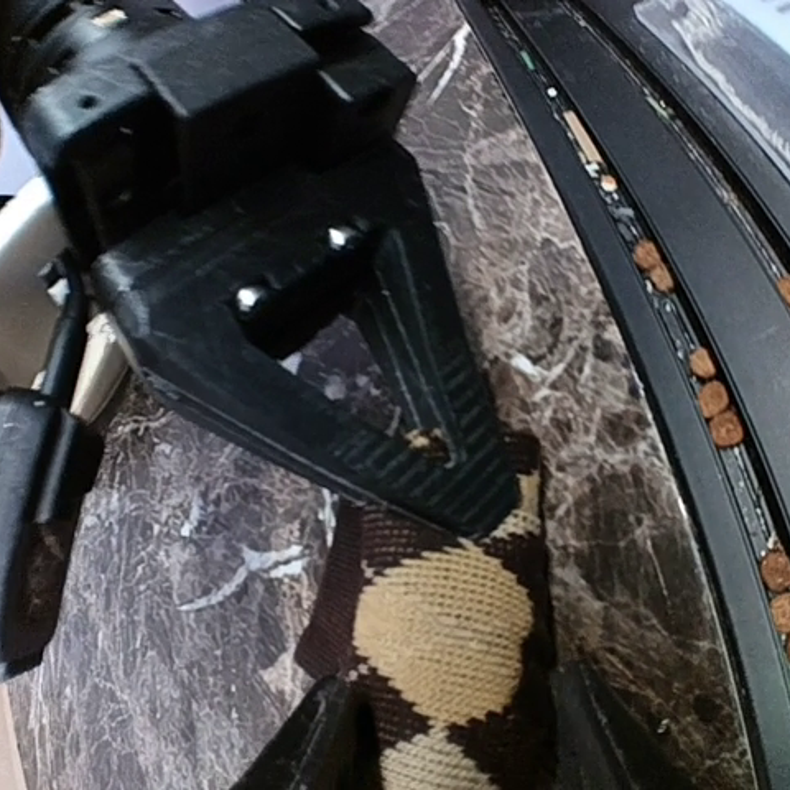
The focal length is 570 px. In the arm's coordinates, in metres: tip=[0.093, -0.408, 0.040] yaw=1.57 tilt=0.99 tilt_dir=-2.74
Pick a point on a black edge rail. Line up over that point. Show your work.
Black edge rail: pixel (779, 752)
Going straight down, the gripper lands at: (458, 691)
Error right in the picture ≈ 0.053 m
Error up in the picture ≈ -0.020 m
Picture right, in the arm's axes = (cos(yaw), sin(yaw)) = (cos(1.57), sin(1.57)) = (0.001, 1.000)
Picture up, in the arm's axes = (-sin(yaw), cos(yaw)) = (-1.000, 0.001)
Move = error right * picture right + error up * picture up = 0.053 * (0.001, 1.000) + (-0.020) * (-1.000, 0.001) = (0.020, 0.053) m
New position = tip + move = (0.093, -0.408) + (0.020, 0.053) = (0.113, -0.355) m
Length of the move = sqrt(0.020^2 + 0.053^2) = 0.057 m
Lined up to begin with (within 0.02 m)? 0.057 >= 0.02, so no
